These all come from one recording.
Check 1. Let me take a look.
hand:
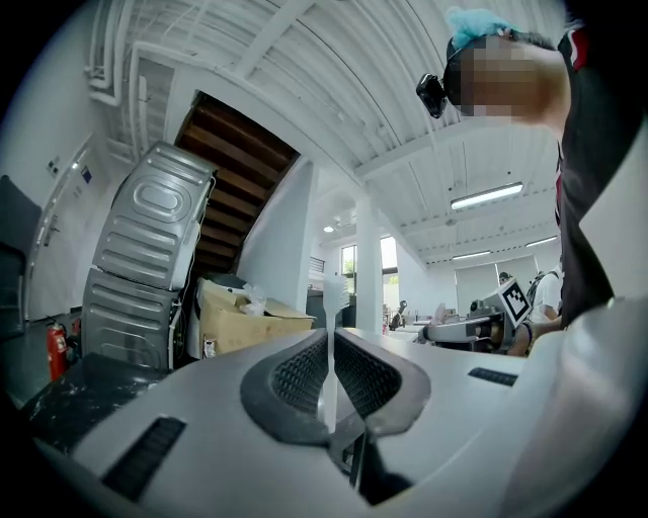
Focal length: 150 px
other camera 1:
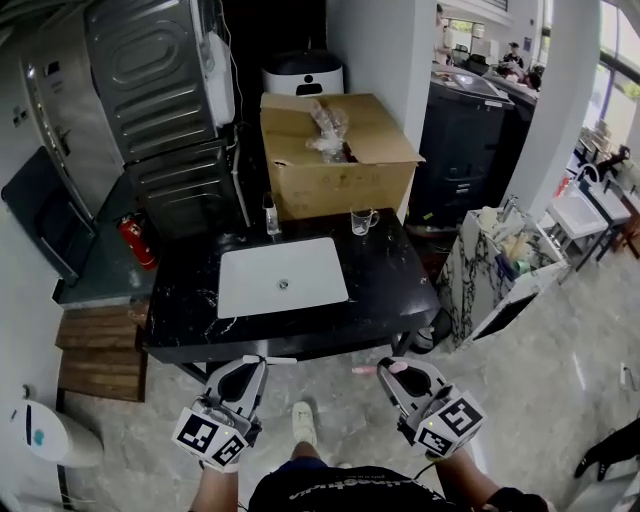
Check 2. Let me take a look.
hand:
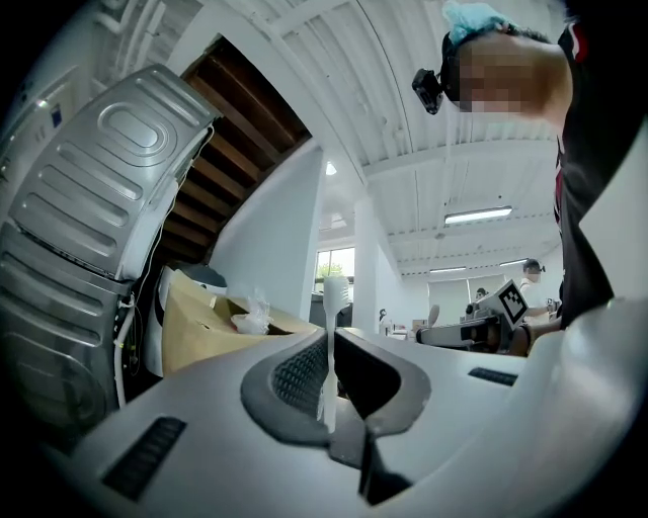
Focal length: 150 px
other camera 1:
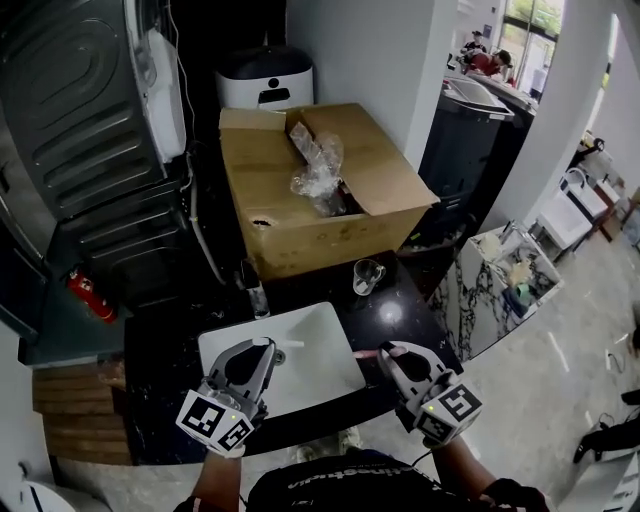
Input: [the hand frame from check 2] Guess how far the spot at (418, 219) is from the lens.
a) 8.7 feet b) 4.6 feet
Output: a)
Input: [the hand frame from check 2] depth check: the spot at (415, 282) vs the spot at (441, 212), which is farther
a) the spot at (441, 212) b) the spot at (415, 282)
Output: b)
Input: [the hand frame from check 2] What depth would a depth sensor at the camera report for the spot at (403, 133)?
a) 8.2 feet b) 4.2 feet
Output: b)
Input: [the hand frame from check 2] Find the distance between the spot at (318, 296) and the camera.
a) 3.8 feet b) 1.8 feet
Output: a)
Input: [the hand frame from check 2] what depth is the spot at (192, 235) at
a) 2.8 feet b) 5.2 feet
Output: b)
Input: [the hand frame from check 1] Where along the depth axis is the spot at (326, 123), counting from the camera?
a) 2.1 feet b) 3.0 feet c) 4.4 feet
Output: c)
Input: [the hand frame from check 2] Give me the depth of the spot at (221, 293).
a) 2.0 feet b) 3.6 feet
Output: b)
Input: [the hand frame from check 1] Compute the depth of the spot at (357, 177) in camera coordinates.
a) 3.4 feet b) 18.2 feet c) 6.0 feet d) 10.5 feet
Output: c)
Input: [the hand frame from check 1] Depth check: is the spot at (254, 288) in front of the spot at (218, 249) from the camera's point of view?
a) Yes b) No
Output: a)
